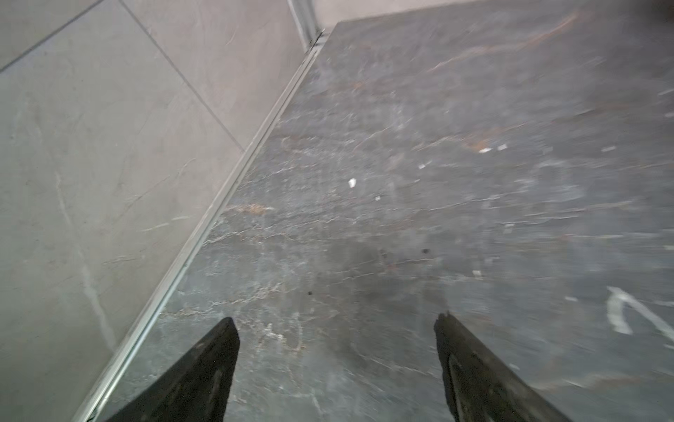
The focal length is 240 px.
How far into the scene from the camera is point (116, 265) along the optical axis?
0.27 metres

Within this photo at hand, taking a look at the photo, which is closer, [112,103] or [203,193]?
[112,103]

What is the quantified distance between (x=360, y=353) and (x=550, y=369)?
113mm

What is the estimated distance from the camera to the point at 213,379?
8.1 cm

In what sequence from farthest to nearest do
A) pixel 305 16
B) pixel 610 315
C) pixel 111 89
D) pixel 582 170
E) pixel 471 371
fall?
pixel 305 16, pixel 111 89, pixel 582 170, pixel 610 315, pixel 471 371

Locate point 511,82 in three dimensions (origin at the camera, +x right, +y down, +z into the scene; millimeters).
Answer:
(192, -122, 257)

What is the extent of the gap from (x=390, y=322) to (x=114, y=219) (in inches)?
12.17

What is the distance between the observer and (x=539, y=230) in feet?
0.58

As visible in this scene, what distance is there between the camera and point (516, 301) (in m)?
0.16

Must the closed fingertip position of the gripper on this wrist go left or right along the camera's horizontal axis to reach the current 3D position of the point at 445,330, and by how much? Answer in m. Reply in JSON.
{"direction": "right", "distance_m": 0.041}

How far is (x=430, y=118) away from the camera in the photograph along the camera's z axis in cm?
26.3

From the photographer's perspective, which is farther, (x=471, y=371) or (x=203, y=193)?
(x=203, y=193)

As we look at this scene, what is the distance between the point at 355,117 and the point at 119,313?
36.0 cm

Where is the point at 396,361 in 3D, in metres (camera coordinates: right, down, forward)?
(0.041, 0.102, 0.162)

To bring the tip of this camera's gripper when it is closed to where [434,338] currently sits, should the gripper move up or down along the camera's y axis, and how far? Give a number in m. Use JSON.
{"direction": "down", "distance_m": 0.037}

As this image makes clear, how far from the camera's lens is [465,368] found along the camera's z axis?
0.08 meters

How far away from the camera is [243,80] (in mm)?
382

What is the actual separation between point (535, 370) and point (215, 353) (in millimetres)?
177

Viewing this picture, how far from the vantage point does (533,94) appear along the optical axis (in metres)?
0.24

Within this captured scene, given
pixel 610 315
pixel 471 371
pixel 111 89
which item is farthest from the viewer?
pixel 111 89

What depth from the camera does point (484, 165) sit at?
21.6cm

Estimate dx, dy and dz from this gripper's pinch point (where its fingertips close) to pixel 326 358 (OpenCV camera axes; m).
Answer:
(-0.007, 0.058, 0.079)

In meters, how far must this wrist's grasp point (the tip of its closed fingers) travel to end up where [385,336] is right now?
0.09

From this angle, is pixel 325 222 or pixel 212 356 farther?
pixel 325 222

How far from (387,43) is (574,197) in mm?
308

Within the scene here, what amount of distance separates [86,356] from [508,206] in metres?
0.45

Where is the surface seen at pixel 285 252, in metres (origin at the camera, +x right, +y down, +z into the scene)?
(-0.049, 0.046, 0.229)
